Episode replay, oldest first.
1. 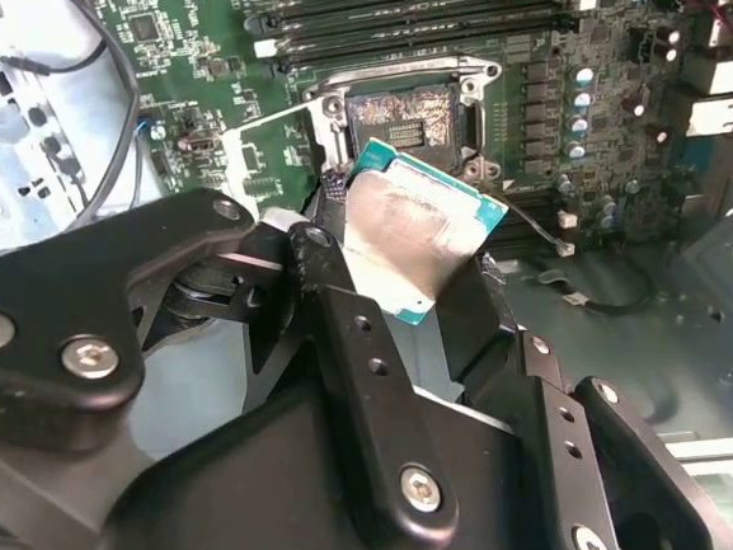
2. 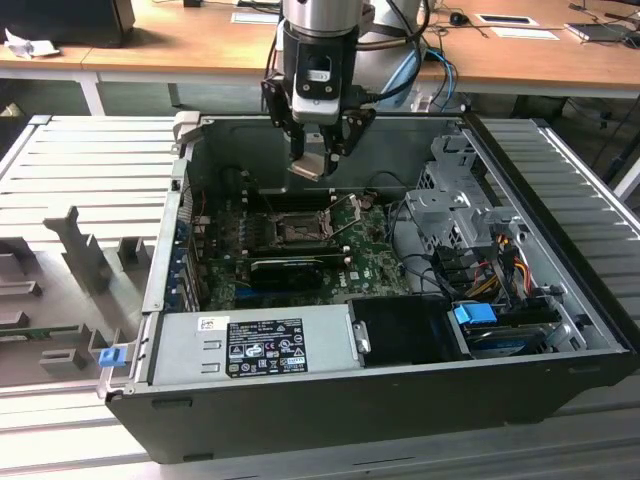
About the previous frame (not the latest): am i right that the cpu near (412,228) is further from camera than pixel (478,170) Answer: No
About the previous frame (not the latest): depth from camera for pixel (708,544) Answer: 3 inches
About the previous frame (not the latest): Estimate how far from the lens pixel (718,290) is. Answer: 9 inches
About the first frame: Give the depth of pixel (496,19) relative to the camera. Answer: 9 inches
